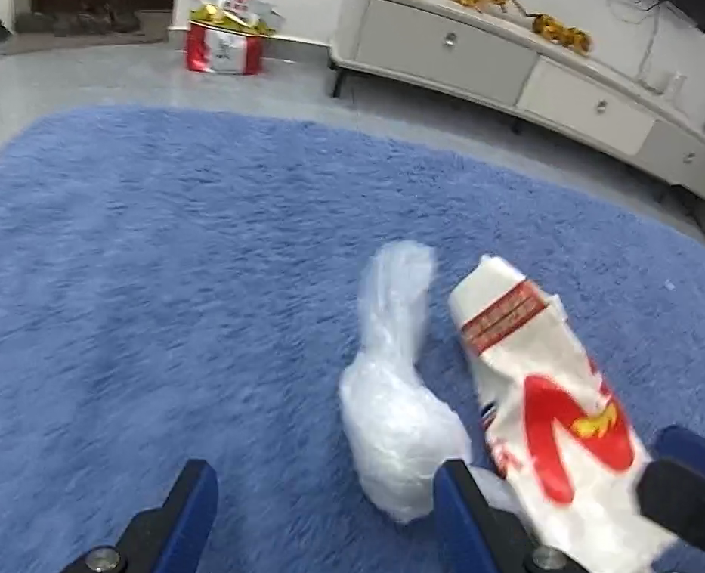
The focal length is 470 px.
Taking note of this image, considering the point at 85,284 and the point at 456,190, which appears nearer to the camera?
the point at 85,284

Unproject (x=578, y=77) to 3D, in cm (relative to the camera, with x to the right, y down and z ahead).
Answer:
(78.7, -75.0, 137.0)

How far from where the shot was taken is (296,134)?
0.874 feet

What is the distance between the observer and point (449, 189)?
0.266 metres

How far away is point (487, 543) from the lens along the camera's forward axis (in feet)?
0.255

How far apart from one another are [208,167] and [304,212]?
58 mm

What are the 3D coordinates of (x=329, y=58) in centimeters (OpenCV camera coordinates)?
(-6.6, -77.3, 143.4)

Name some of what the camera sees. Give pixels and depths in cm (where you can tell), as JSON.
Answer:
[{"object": "low white TV cabinet", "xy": [522, 65], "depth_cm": 135.5}, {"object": "blue rug", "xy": [106, 322], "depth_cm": 15.3}, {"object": "crumpled clear plastic bag", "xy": [397, 398]}]

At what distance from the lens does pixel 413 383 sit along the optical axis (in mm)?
136

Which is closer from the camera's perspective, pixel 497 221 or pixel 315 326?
pixel 315 326

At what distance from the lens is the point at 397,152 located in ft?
0.919

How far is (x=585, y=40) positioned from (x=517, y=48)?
372 mm

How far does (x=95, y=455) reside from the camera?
0.395ft

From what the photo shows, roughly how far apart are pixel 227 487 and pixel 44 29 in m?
2.324

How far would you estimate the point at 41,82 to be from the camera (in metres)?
1.235

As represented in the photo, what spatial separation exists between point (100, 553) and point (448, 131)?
155.6cm

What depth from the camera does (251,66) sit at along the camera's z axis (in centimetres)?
142.3

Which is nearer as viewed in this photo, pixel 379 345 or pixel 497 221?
pixel 379 345
